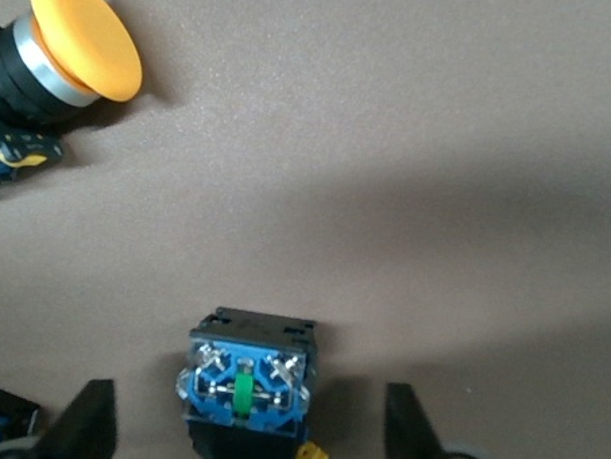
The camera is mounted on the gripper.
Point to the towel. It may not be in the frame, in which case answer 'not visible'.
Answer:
not visible
Locate the yellow button and estimate the distance from the camera (centimeters). It may not be in the frame, in which case answer 'not visible'.
Answer:
(x=18, y=85), 13.7cm
